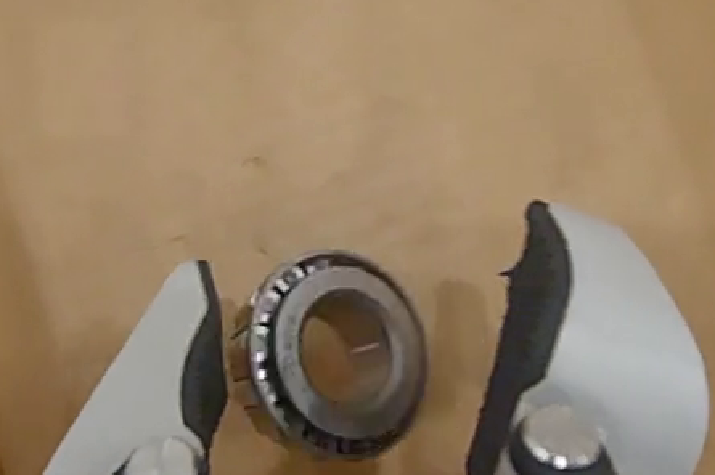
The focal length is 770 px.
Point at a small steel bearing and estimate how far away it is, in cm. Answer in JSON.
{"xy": [328, 342], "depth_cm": 14.6}
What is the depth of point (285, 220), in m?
0.168
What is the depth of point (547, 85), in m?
0.168
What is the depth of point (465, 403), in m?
0.164
